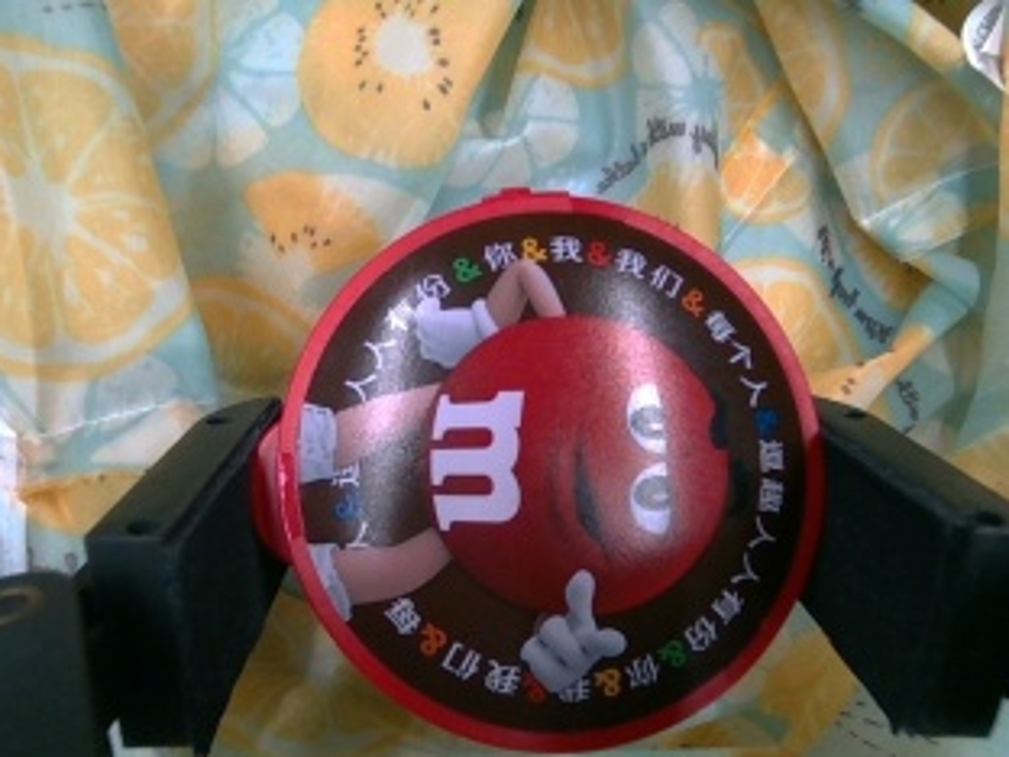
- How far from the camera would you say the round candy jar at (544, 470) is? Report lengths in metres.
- Approx. 0.08 metres.
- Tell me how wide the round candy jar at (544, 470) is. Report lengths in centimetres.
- Approx. 6 centimetres.
